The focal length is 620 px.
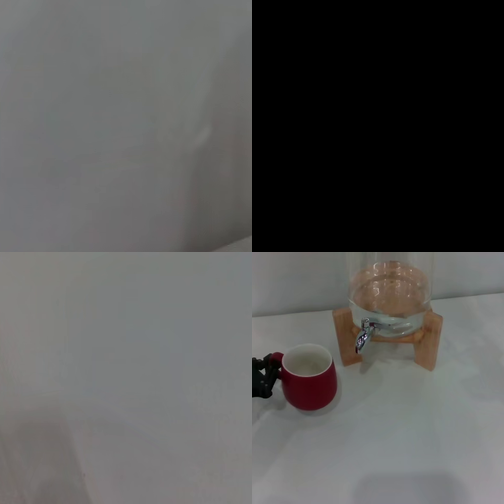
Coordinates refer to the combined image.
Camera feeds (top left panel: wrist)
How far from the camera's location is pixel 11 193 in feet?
1.21

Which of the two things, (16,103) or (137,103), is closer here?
(16,103)

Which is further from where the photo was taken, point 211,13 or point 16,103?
point 211,13

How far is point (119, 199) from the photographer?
0.41 metres

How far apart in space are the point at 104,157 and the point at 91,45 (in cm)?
7.4

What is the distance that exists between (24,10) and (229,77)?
0.557 feet

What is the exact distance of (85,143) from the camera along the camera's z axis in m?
0.39

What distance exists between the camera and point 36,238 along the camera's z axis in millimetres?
383

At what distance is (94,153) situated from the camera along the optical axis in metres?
0.40

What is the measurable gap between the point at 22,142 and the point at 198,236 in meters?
0.17

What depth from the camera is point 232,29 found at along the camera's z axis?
17.35 inches

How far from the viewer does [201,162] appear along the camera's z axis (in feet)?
1.48

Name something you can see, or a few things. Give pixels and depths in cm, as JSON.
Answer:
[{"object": "blank pale wall", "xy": [33, 54], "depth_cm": 35.6}]

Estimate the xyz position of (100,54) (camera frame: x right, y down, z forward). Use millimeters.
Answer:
(-16, -44, 382)

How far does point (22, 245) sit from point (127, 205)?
2.99 inches

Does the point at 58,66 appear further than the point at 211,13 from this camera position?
No

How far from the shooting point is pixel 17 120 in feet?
1.18

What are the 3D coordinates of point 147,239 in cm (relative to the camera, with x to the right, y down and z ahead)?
(1.5, 7.9, 43.6)
